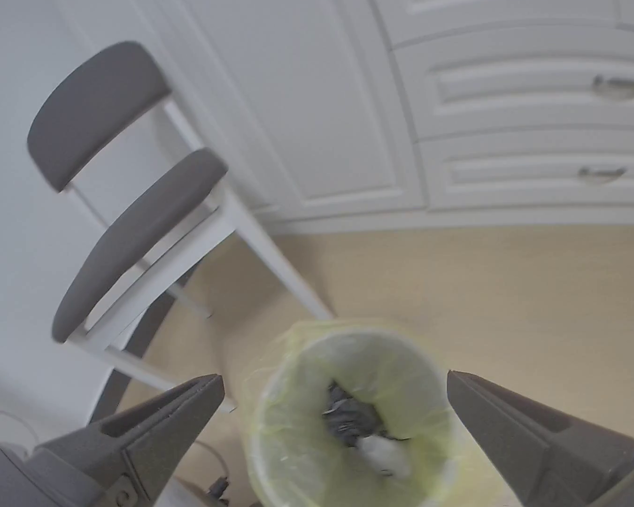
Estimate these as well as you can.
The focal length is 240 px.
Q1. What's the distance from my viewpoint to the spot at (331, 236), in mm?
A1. 790 millimetres

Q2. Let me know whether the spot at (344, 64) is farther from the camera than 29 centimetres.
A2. yes

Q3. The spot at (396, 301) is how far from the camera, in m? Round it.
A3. 0.54 metres

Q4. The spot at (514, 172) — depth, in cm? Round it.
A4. 39 centimetres

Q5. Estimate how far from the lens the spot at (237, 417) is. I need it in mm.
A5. 511 millimetres

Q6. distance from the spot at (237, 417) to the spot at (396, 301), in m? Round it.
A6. 0.48 metres

